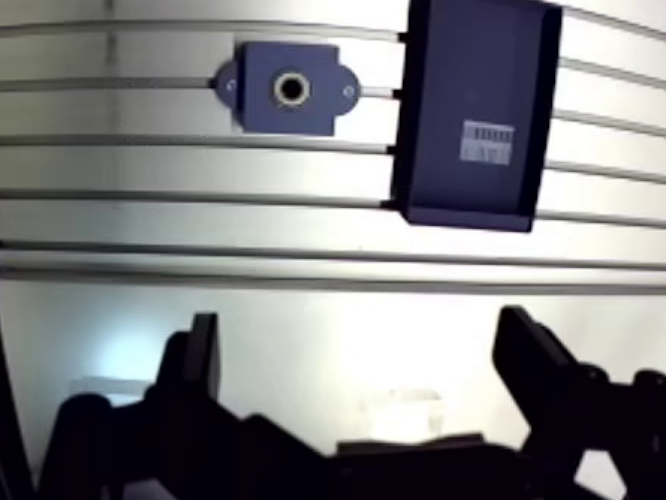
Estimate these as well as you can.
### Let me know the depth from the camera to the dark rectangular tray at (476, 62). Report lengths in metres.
0.476

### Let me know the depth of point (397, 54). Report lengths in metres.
0.471

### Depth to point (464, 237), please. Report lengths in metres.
0.540

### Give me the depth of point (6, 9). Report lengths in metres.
0.403

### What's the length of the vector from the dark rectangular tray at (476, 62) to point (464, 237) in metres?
0.164

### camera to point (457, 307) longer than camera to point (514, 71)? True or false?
True.

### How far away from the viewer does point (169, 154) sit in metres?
0.473

